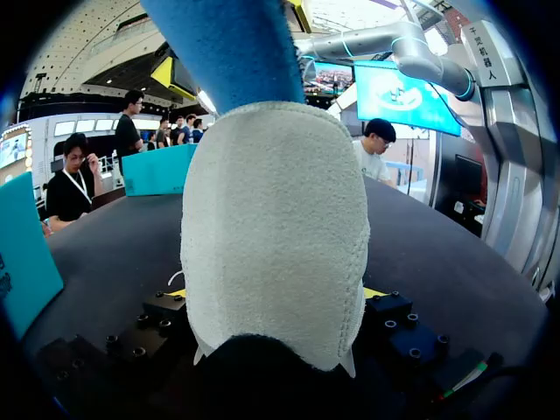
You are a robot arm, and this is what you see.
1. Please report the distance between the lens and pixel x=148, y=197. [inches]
17.9
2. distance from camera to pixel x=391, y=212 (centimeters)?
33.4
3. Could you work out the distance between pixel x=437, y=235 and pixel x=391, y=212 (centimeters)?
12.0
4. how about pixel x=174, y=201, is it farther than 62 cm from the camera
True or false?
false
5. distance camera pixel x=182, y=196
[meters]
0.444
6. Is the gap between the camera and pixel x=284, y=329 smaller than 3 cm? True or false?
false
